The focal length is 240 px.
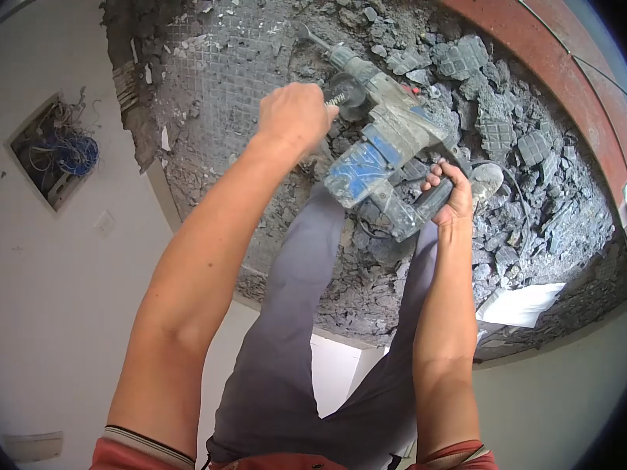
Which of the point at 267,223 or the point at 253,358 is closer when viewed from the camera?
the point at 253,358

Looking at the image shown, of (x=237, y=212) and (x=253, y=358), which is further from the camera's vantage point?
(x=253, y=358)

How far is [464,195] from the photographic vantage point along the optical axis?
1.152 feet

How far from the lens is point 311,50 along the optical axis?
0.440 m

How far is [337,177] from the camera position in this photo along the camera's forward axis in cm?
40.1

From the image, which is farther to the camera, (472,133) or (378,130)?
(472,133)

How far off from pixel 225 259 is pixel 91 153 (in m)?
0.581

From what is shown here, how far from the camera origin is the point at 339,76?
0.336m

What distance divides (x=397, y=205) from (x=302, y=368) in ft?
1.147

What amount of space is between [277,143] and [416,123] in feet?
0.854

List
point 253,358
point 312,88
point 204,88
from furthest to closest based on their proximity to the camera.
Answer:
point 204,88, point 253,358, point 312,88

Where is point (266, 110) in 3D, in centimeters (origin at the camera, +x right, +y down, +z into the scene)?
(-5.3, -14.6, 25.1)

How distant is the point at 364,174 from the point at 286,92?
196mm

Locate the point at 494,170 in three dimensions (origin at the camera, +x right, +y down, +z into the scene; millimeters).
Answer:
(467, -157, 467)

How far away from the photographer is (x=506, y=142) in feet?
1.249

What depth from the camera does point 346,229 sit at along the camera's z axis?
33.49 inches

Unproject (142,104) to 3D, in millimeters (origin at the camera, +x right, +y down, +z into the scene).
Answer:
(-611, -471, 606)

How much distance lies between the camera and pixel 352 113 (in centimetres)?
50.1

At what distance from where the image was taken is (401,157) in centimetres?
36.4

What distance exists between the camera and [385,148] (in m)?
0.366

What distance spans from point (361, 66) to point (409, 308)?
0.495 metres

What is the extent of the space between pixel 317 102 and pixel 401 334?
0.453 metres

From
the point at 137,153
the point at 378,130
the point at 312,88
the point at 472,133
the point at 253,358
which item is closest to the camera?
the point at 312,88
